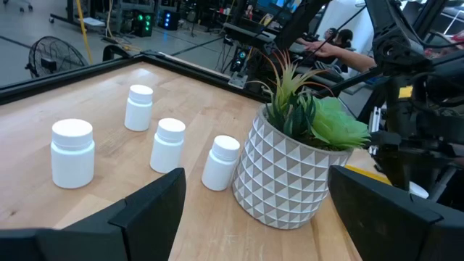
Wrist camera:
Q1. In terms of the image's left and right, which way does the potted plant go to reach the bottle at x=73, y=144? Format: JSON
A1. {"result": "left"}

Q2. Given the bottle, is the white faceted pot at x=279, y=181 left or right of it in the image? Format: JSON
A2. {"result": "right"}

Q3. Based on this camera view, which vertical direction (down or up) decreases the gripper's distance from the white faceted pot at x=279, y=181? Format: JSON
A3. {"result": "down"}

